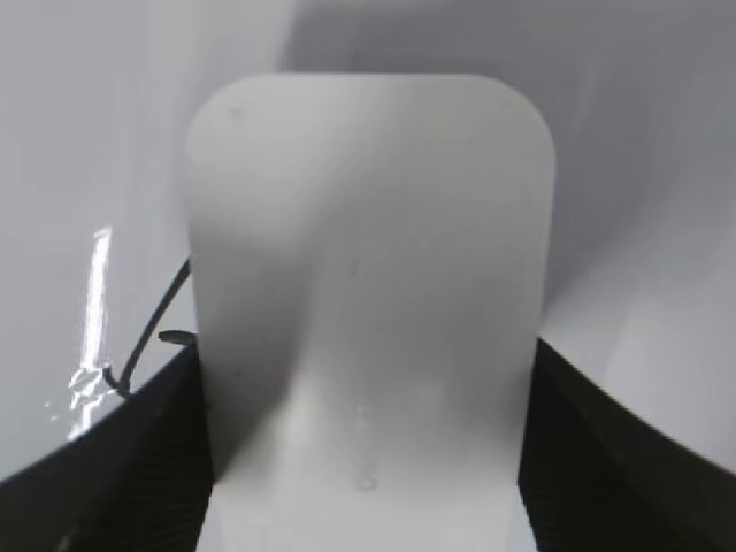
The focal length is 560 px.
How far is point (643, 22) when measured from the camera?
126mm

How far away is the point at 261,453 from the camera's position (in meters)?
0.105

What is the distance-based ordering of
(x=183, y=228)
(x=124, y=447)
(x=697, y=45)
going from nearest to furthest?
(x=124, y=447) → (x=697, y=45) → (x=183, y=228)

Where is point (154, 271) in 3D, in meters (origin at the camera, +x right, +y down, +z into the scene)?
(-0.061, 0.005, 0.159)

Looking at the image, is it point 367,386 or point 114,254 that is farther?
point 114,254

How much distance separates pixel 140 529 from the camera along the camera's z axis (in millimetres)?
76

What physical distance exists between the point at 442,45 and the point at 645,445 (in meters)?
0.096

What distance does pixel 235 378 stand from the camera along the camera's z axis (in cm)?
10.1

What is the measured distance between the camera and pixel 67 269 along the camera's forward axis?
0.536ft

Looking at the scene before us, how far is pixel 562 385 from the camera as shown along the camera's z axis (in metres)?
0.093

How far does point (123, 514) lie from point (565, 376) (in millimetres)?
70

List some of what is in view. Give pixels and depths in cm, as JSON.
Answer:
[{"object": "eraser", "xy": [368, 289], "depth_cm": 9.6}]

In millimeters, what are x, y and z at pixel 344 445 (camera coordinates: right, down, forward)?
(-5, 35, 104)

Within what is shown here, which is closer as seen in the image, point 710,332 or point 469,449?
point 469,449

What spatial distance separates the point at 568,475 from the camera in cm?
8.6

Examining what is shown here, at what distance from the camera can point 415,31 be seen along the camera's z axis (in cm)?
13.4

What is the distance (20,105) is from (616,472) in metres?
0.163

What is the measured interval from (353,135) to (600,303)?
8.8 centimetres
